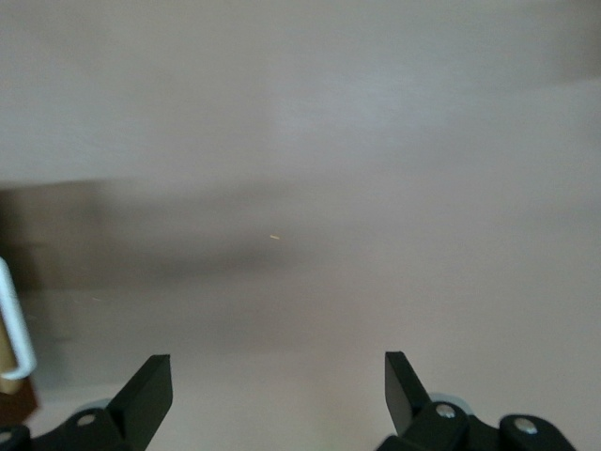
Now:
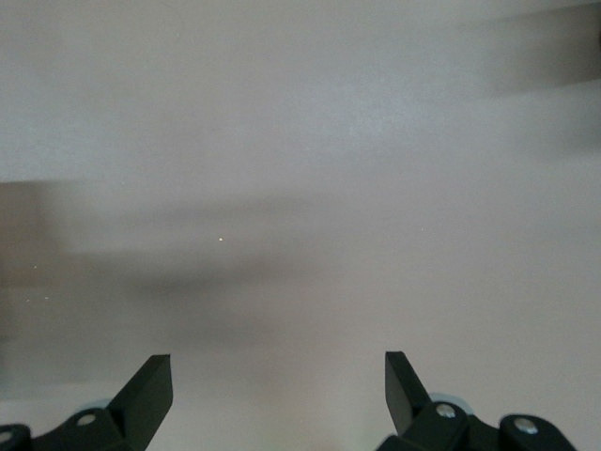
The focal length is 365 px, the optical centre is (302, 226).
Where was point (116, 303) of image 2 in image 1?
[171, 302]
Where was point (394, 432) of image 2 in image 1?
on the gripper
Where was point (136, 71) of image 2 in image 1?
[186, 63]
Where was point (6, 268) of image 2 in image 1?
[59, 270]
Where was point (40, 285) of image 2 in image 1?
[94, 285]
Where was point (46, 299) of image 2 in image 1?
[100, 299]
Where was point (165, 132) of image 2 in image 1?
[217, 126]
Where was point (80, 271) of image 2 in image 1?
[133, 270]
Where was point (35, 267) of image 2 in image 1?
[88, 268]
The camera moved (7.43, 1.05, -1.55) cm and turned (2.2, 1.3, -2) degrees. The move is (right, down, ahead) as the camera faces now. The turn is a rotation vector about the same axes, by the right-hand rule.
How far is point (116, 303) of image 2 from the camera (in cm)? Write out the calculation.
Same point in image 1: (171, 302)
Lens distortion: small
Corrected for the turn = (171, 302) rotated by (-2.2, -1.3, 2) degrees = (158, 313)
Shift in x = 158 - 116 = 42 px
Pixels from centre = 158 - 302 = -144 px
Depth = (focal length · move right - pixels from centre · move ahead) / shift = (365 · 7.43 - (-144) · (-1.55)) / 42 = (2711.95 - 223.2) / 42 = 2488.75 / 42 = 59.3 cm
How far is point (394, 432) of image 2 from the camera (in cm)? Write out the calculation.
Same point in image 1: it moves with the camera, so can't triangulate
Estimated depth ≈ 62.6 cm
